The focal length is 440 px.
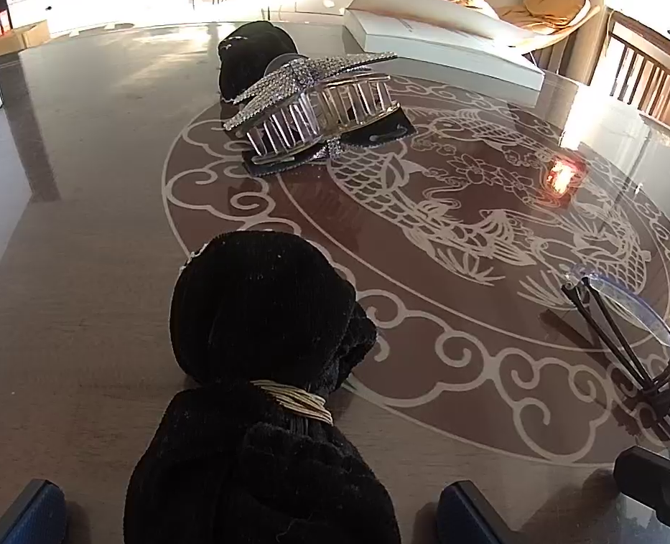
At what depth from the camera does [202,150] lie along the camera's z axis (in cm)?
21.9

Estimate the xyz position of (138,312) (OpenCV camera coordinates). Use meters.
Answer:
(-0.066, 0.012, 0.138)

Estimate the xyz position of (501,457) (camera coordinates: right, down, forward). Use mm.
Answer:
(54, 53, 121)

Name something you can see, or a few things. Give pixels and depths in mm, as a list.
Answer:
- sparkly hair clip (318,105): 203 mm
- counter (8,291): 137 mm

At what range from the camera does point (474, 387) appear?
0.137m

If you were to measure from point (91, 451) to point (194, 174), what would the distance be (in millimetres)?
141

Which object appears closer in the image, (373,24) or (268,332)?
(268,332)

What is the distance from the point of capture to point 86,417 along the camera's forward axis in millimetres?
108

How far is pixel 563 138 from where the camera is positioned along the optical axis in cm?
33.3

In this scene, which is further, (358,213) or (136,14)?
(136,14)

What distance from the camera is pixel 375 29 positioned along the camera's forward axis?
39.6 cm

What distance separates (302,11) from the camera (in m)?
2.429

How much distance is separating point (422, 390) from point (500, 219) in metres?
0.116

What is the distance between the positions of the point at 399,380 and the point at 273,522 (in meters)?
0.074

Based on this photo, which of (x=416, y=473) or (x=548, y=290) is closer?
(x=416, y=473)

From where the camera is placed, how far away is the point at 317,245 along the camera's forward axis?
17.3 centimetres

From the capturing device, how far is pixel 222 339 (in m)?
0.097

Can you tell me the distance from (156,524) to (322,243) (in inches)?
4.94
